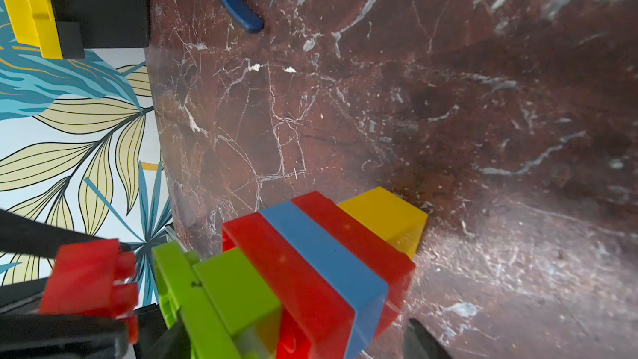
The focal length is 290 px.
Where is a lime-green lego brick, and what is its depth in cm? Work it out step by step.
Position in the image: (246, 302)
Opposite edges: (222, 320), (273, 292)
Size in pixels = sqrt((273 - 222)^2 + (320 - 292)^2) = 58 px
Real size: about 1.8 cm
Distance = focal length * real size / size in pixels = 290 * 1.8 / 58 = 9.0 cm
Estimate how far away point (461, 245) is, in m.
0.148
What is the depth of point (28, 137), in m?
0.545
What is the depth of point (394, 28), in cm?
15.4
